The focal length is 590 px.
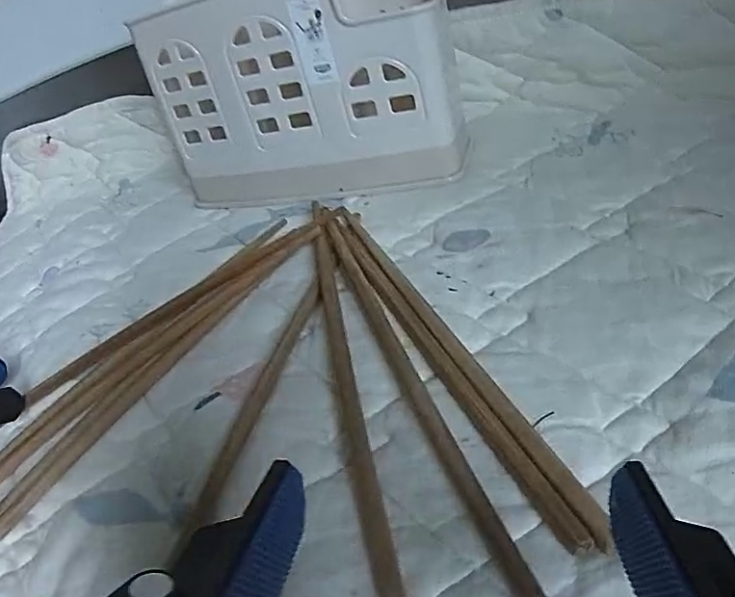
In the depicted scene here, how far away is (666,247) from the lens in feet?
0.80

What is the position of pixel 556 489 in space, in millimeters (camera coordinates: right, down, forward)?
(57, 59, 168)

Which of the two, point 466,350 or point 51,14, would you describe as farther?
point 51,14

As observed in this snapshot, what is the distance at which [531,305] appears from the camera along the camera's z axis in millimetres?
241

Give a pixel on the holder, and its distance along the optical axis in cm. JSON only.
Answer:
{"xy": [299, 90], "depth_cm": 32.4}

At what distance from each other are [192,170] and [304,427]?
238 millimetres

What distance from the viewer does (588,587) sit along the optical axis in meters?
0.14

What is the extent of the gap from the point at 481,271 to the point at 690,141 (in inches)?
6.80

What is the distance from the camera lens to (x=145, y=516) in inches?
8.10

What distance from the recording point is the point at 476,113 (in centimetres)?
40.5

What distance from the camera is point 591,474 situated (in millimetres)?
171

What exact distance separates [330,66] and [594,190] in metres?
0.16

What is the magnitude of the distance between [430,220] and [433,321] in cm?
9.0

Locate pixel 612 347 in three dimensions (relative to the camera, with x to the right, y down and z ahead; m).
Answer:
(0.092, 0.018, 0.209)

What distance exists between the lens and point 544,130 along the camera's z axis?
36.6cm

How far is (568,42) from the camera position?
0.36 metres

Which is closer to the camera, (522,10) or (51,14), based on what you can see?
(522,10)

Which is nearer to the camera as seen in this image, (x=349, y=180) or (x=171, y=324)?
(x=171, y=324)
